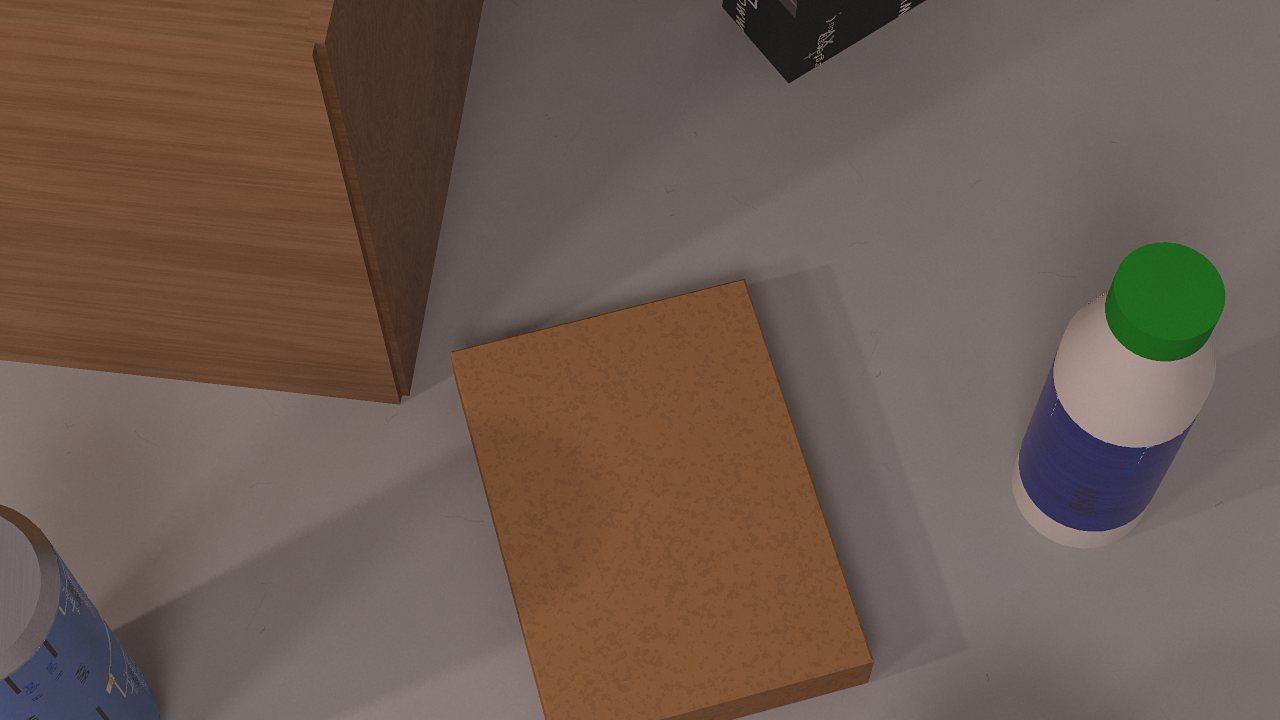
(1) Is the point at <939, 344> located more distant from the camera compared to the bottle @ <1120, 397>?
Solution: yes
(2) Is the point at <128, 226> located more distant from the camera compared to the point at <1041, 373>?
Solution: no
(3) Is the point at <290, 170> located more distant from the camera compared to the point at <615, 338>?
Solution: no
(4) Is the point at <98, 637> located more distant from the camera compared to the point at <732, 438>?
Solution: no
